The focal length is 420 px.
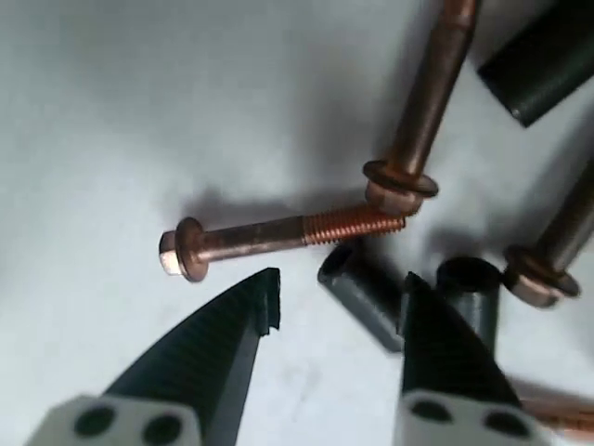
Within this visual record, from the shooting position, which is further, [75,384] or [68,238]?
[75,384]

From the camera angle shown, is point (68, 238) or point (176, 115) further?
point (68, 238)

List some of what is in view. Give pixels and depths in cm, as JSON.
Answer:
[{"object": "copper bolt", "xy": [270, 237], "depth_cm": 11.8}, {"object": "black sleeve", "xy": [361, 287], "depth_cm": 12.3}]

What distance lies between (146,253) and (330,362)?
0.075m

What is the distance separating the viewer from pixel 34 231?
0.487 feet

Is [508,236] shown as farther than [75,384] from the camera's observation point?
No

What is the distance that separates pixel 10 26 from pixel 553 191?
0.150 meters

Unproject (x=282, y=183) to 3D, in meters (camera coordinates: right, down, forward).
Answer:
(-0.007, -0.011, 0.119)

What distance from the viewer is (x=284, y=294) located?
0.140 metres

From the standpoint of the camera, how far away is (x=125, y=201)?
0.134m

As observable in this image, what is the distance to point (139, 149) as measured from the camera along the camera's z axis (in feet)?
0.405

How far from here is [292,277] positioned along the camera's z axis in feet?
0.442

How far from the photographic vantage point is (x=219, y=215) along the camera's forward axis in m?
0.129

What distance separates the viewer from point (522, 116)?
9.4 centimetres

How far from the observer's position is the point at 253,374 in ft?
0.531

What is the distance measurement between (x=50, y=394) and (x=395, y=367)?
164 mm

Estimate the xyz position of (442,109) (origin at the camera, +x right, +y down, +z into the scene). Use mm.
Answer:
(32, -27, 99)

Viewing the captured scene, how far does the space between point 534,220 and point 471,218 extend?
0.62 inches
